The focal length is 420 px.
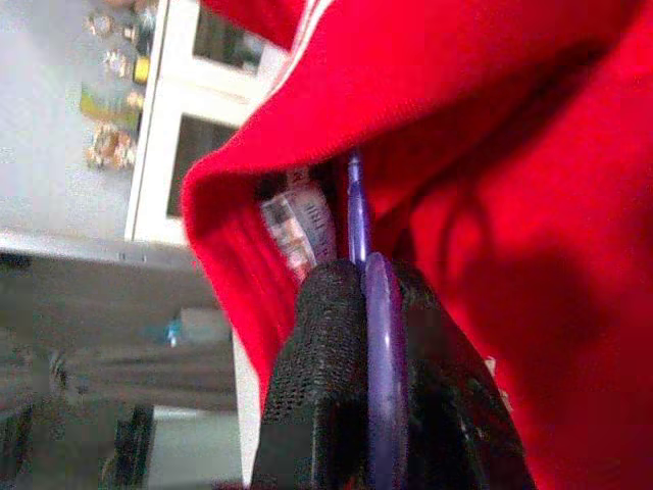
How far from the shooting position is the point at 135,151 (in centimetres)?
114.9

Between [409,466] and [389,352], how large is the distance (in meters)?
0.01

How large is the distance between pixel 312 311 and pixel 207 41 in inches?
39.76

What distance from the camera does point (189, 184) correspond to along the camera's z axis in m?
0.10

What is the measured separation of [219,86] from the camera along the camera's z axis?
93.7 cm

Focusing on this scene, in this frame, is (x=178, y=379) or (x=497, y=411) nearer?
(x=497, y=411)

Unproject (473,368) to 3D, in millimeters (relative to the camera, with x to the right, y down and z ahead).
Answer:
(24, 20, 68)

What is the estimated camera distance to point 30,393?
109.4cm

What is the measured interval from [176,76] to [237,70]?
0.444 feet

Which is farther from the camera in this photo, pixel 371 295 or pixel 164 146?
pixel 164 146

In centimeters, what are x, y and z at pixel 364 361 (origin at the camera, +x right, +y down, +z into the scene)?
(0.5, 1.8, 6.4)

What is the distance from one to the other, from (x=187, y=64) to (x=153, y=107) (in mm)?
121

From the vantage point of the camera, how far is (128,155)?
114.5 centimetres

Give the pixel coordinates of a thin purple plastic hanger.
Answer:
(379,377)

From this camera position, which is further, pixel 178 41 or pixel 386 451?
pixel 178 41

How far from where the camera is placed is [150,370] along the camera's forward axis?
47.26 inches

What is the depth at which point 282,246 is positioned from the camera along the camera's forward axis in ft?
0.39

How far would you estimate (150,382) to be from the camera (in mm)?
1207
